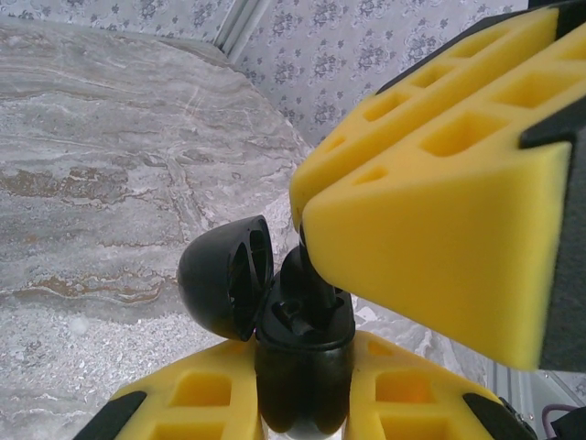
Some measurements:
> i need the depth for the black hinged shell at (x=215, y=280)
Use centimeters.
I'd say 6.6 cm.
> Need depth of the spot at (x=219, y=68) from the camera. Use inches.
Close to 24.4 in.
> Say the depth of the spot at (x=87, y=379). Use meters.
Approximately 0.224 m.
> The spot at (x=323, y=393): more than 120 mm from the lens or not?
no
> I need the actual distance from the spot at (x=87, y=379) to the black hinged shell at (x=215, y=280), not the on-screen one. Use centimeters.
Roughly 21.6 cm.
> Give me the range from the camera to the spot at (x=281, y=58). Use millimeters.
Approximately 705 mm.
